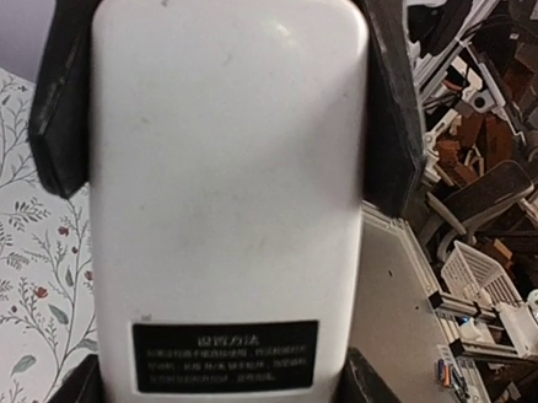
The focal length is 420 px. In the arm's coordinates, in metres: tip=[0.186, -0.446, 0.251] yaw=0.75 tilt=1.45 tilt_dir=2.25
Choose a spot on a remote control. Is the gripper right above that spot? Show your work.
Remote control: at (229, 191)
Going straight down, the gripper lands at: (219, 376)
Error right in the picture ≈ -0.023 m (as if seen from straight overhead; perspective puts the point's pixel right of the landing spot)
Error up in the picture ≈ 0.012 m
Picture right, in the arm's axes = (cos(yaw), sin(yaw)) = (cos(0.75), sin(0.75)) = (0.732, 0.682)
Picture up, in the arm's axes = (-sin(yaw), cos(yaw)) = (-0.682, 0.732)
Move = error right * picture right + error up * picture up = -0.023 * (0.732, 0.682) + 0.012 * (-0.682, 0.732) = (-0.025, -0.007) m
Target = tip + move = (0.186, -0.446) + (-0.025, -0.007) = (0.161, -0.453) m
Distance to move = sqrt((-0.025)^2 + (-0.007)^2) = 0.026 m
Lined up (within 0.02 m)? 0.026 >= 0.02, so no
